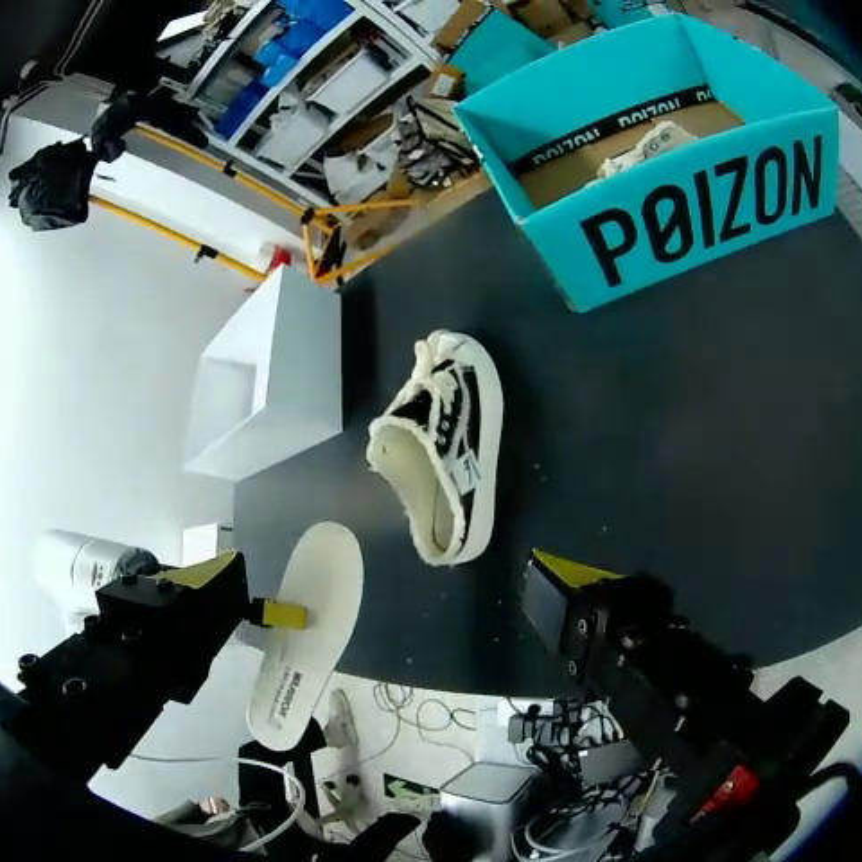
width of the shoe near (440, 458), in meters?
Close to 0.135 meters.

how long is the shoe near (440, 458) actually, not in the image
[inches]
About 10.0 inches.

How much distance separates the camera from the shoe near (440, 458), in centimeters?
Roughly 33.6 centimeters.

